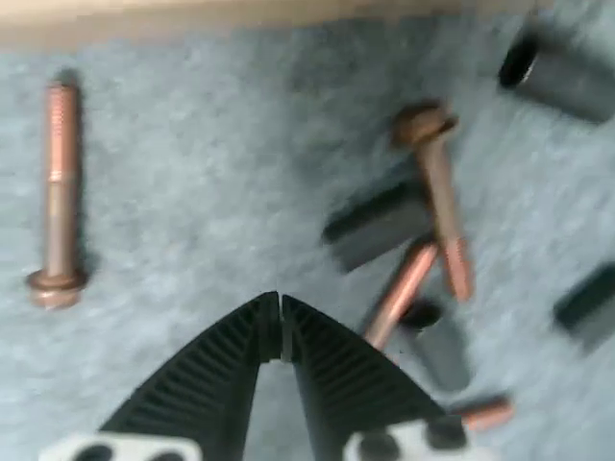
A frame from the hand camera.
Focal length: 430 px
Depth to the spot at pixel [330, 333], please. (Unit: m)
I'd say 0.11 m.
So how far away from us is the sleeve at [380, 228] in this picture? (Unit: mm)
The sleeve at [380, 228] sits about 145 mm away.
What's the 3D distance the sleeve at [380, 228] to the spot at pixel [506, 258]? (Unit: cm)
Roughly 6 cm in a straight line.
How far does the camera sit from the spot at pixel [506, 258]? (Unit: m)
Maybe 0.17 m.
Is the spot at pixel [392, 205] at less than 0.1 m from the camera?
No.
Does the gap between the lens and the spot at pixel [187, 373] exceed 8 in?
No.
